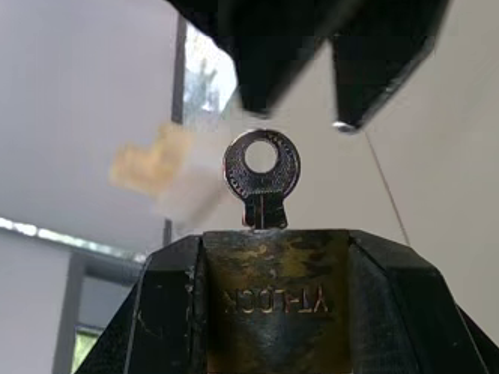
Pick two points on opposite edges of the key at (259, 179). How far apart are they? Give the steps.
Physical size ≈ 1.4 cm
Opposite edges: (226, 179), (298, 179)
Apparent size = 298 - 226 = 72 px
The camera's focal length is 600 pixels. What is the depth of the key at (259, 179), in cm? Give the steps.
Depth = focal length * physical size / apparent size = 600 * 1.4 / 72 = 11.7 cm
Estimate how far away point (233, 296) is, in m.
0.09
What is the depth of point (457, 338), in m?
0.07
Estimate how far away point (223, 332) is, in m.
0.09
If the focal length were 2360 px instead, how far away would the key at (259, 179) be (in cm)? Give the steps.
Depth = focal length * physical size / apparent size = 2360 * 1.4 / 72 = 45.9 cm
